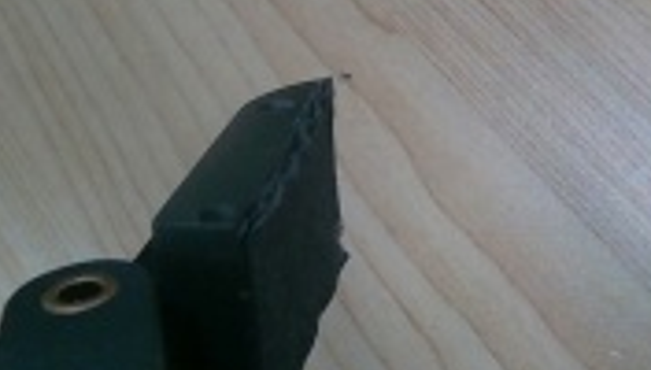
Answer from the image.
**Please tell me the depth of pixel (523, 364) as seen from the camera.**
The camera is 154 millimeters from pixel (523, 364).

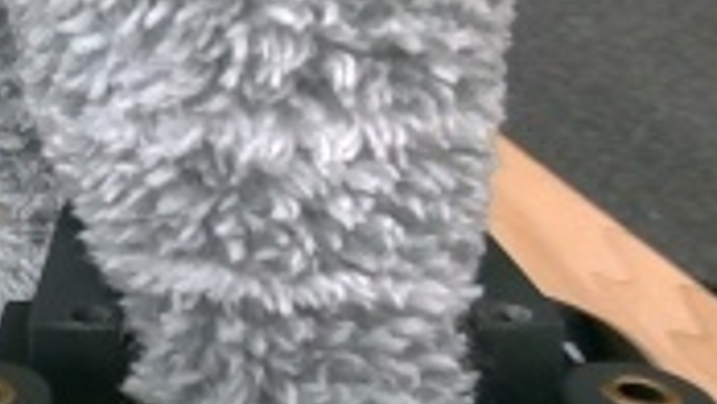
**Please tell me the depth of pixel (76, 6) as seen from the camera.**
The camera is 70 millimeters from pixel (76, 6).

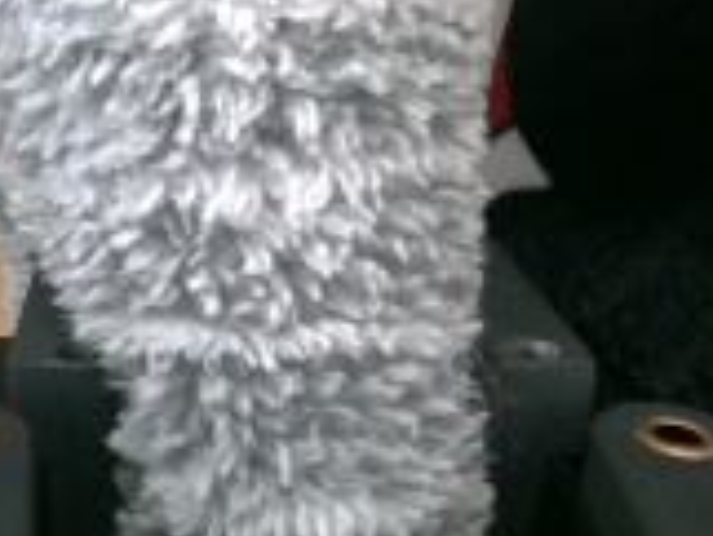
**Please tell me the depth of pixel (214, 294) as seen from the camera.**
The camera is 71 millimeters from pixel (214, 294).

